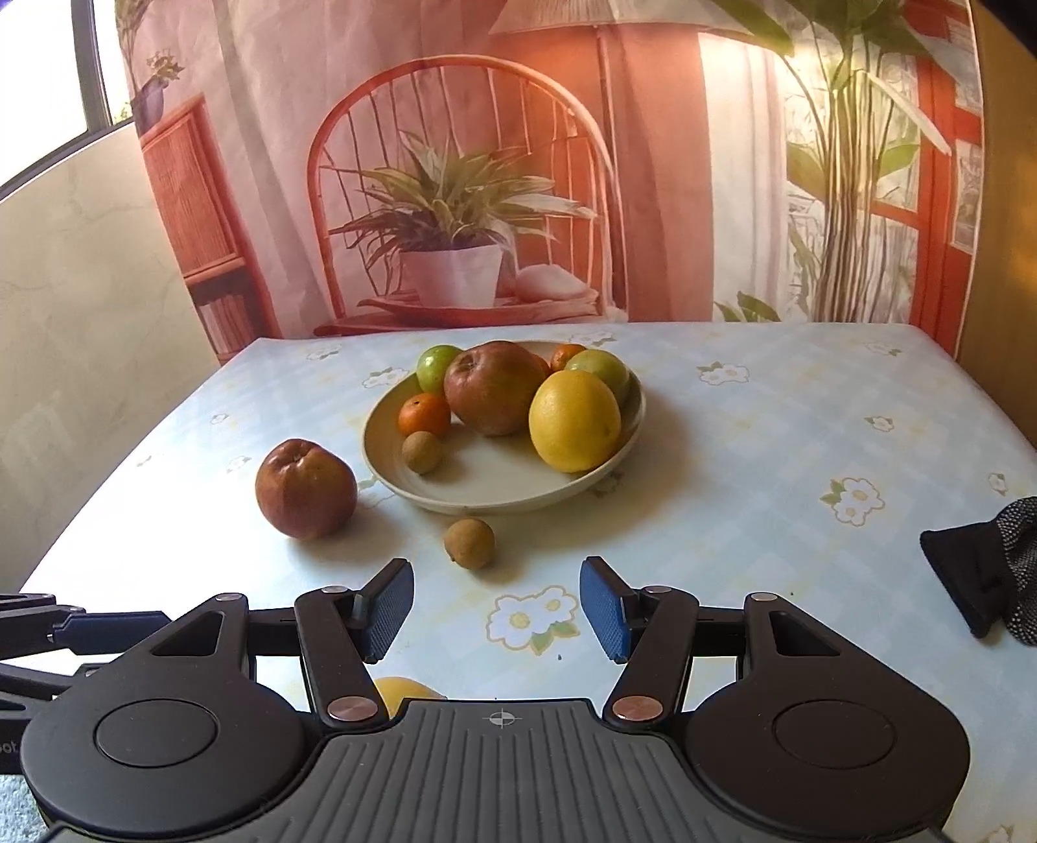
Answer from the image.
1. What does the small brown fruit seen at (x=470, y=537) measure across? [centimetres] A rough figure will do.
3
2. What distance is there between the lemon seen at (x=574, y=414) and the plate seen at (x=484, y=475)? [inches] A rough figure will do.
3
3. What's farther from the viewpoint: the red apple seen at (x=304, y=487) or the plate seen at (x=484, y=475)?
plate
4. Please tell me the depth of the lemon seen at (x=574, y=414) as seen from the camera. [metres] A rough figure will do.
0.27
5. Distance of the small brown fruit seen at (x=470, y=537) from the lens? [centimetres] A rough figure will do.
25
